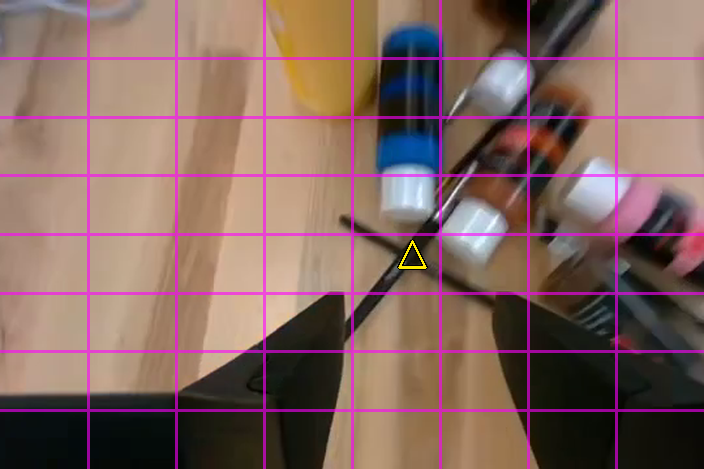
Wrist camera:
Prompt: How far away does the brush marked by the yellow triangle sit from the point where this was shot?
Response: 213mm

